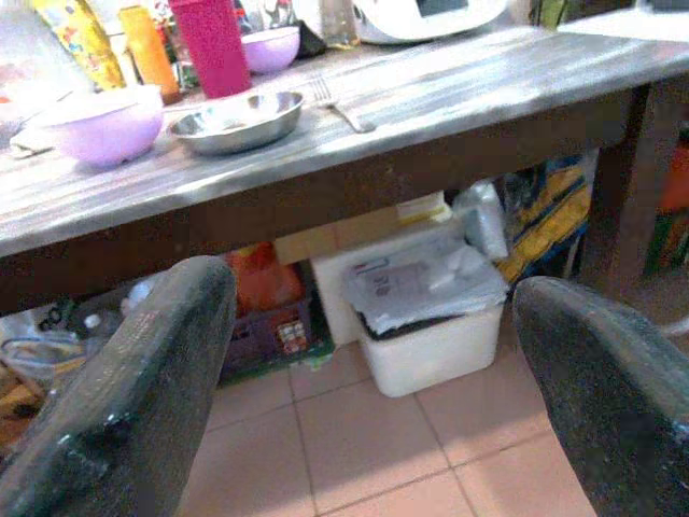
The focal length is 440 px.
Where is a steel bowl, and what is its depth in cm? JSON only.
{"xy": [237, 115], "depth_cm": 53.9}
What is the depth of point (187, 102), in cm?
73.6
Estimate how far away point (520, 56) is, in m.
0.593
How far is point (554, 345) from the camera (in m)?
0.083
